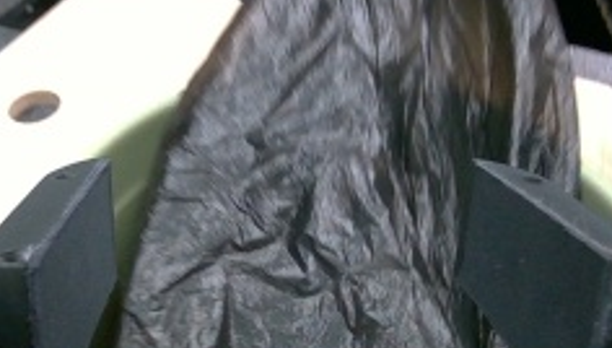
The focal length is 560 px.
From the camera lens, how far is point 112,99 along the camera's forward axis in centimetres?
51.3

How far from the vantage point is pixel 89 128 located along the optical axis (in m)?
0.49

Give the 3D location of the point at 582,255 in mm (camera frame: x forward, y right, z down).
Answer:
(78, 36, 11)

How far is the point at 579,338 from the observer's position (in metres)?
0.08

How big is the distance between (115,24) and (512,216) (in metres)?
0.58

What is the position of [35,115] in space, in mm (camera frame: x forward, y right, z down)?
(490, -249, -53)

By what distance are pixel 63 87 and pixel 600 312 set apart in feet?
1.74

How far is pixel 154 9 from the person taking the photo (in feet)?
2.03

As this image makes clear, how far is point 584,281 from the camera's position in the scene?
0.08 m

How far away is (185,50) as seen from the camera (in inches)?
22.52

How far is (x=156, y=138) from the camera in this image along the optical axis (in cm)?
22.9

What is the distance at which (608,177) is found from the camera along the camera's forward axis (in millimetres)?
490

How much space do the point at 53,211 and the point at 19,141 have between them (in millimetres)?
447
